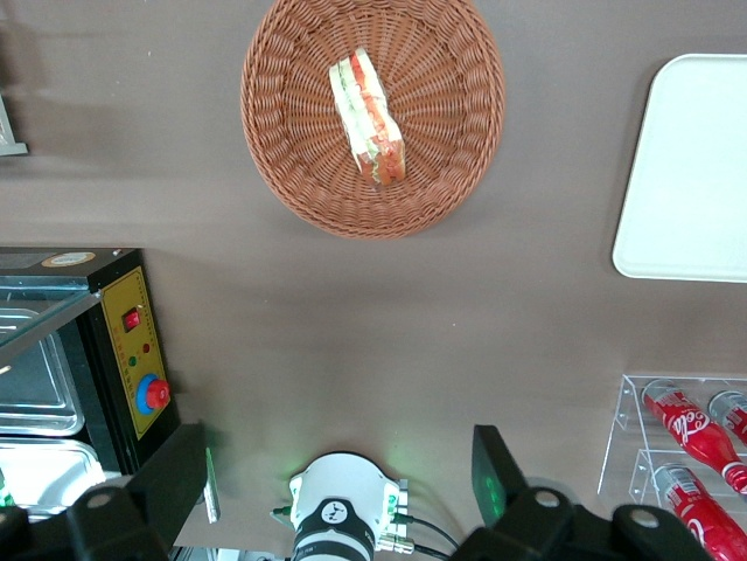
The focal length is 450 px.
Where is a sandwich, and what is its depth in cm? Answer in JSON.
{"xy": [377, 146], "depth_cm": 44.5}
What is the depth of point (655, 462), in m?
0.684
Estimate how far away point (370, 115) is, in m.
0.461
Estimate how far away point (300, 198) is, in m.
0.555
